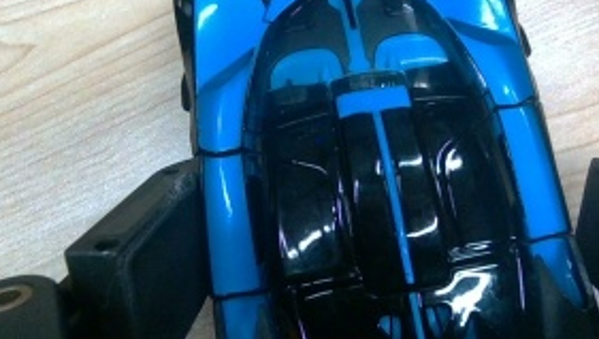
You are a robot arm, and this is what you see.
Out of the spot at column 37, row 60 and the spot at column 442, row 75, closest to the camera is the spot at column 442, row 75.
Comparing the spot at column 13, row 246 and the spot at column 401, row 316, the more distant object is the spot at column 13, row 246.
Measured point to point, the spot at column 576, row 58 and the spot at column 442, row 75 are 5.1cm apart.
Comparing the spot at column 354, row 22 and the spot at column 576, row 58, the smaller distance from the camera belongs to the spot at column 354, row 22.
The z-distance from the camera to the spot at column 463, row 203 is 7.1cm.
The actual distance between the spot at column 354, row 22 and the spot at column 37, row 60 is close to 8.3cm.
